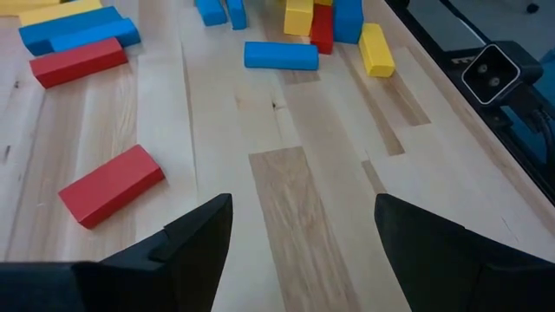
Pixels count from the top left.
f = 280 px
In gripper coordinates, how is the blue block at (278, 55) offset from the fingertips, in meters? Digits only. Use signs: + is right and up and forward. [-0.012, +0.056, +0.201]
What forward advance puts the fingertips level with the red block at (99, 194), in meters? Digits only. 0.071
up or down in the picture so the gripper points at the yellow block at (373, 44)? up
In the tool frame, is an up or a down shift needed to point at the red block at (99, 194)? down
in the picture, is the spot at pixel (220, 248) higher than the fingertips no
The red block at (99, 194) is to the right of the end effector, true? no
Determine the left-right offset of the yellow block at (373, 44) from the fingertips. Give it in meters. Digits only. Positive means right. +0.089
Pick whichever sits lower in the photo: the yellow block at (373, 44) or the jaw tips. the jaw tips
